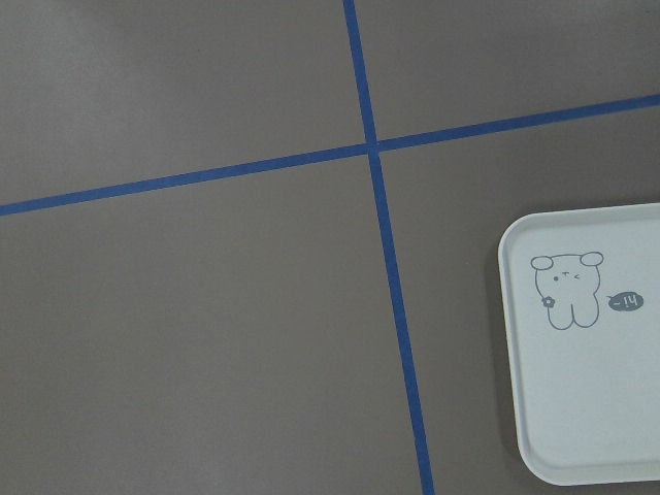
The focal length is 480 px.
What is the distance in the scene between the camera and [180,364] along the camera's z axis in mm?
426

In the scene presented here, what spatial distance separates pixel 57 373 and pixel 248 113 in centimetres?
29.2

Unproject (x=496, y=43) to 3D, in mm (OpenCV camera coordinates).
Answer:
(148, -184, 427)

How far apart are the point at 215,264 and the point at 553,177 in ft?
1.003

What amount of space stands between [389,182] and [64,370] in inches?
13.31

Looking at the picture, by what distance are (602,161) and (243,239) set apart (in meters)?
0.320

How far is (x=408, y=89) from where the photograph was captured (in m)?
0.429

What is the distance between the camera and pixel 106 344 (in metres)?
0.432

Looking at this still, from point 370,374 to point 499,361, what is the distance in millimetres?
109

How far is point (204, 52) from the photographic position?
1.462 ft

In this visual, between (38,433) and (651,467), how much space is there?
526mm

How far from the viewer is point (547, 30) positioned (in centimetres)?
42.4

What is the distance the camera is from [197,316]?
428 millimetres

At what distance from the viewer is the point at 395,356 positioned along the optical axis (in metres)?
0.413

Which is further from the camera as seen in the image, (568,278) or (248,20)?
(248,20)

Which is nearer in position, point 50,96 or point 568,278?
point 568,278

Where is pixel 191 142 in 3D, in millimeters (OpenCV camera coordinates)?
(-128, -99, 440)

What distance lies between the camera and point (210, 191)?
17.15 inches

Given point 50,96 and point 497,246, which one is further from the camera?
point 50,96

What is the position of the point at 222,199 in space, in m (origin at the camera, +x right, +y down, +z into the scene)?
(-0.098, -0.046, 0.434)

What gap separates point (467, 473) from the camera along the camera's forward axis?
401 mm
